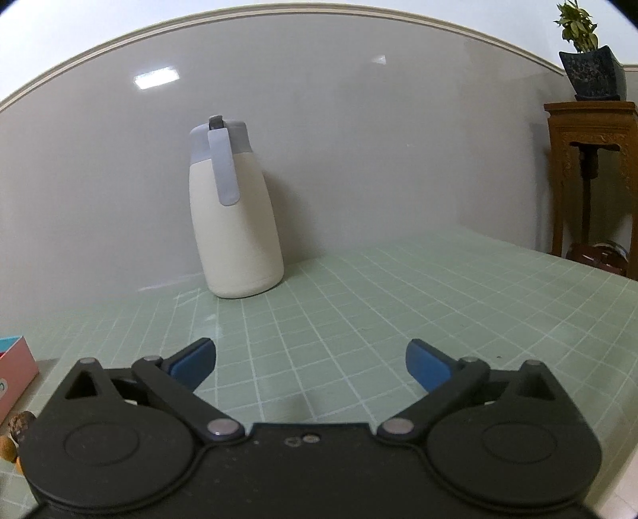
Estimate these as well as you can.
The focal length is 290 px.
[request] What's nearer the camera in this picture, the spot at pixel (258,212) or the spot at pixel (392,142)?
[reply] spot at pixel (258,212)
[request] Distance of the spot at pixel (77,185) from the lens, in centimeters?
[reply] 42.2
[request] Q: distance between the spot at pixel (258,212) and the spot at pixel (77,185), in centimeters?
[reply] 38.8
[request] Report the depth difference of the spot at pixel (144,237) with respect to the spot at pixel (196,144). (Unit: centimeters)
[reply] 11.3
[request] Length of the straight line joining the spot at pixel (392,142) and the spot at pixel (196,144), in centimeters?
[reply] 38.2
